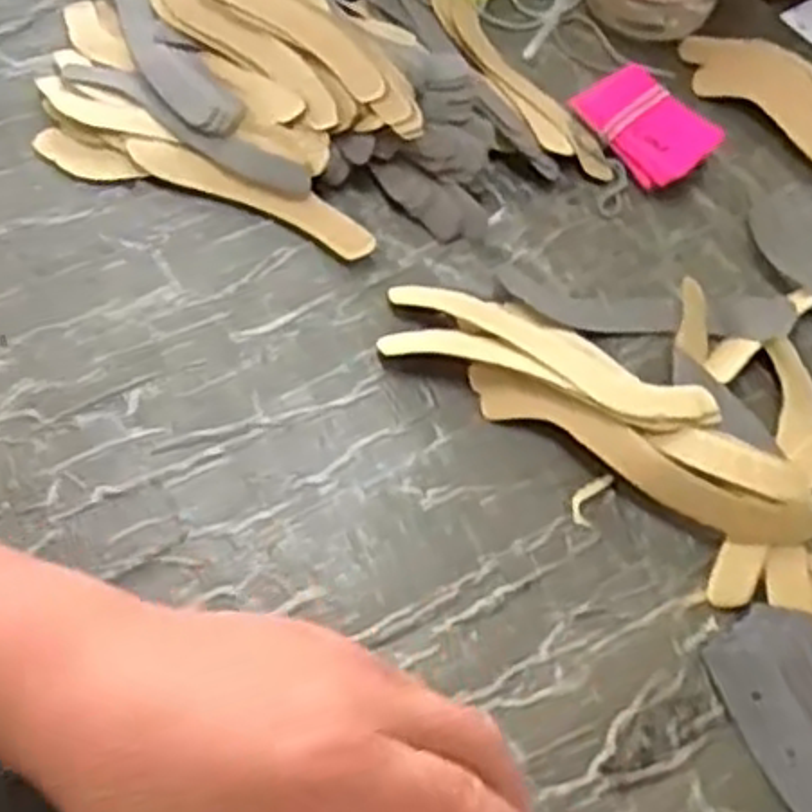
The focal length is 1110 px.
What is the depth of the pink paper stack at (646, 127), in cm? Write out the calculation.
Edge pixels: (605, 75), (691, 174)
Actual size ≈ 7.0 cm
Apparent size = √((691 - 605)² + (174 - 75)²) = 131 px
Depth = focal length · actual size / apparent size = 1110 · 7.0 / 131 = 59.3 cm
